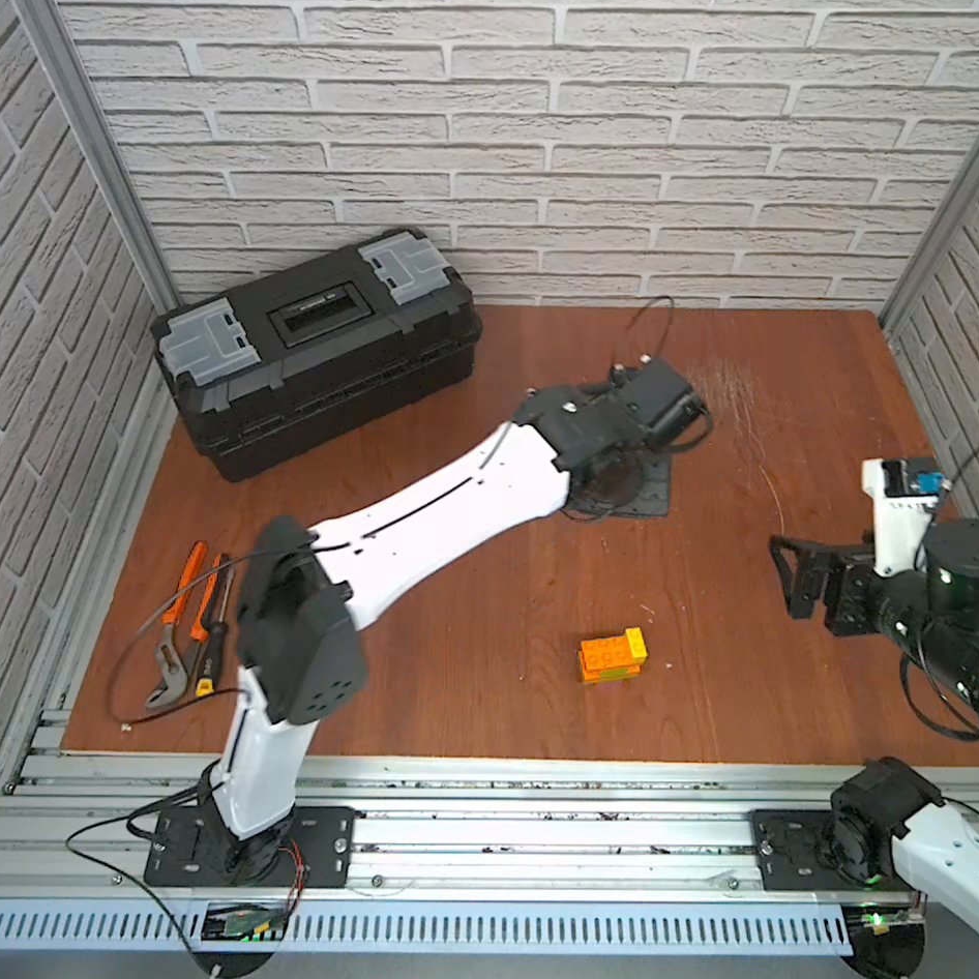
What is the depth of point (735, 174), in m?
1.07
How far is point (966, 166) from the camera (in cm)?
103.7
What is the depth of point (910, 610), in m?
0.55
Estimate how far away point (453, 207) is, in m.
1.12
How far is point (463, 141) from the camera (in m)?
1.03
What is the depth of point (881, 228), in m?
1.14
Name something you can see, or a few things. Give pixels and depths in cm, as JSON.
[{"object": "white perforated cable tray", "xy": [760, 926], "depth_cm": 72.1}, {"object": "black plastic toolbox", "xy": [380, 331], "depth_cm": 98.0}]
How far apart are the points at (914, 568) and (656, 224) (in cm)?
68.4
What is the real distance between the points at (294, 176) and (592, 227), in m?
0.45
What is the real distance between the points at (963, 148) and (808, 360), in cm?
35.7
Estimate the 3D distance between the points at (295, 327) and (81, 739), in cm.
52.6
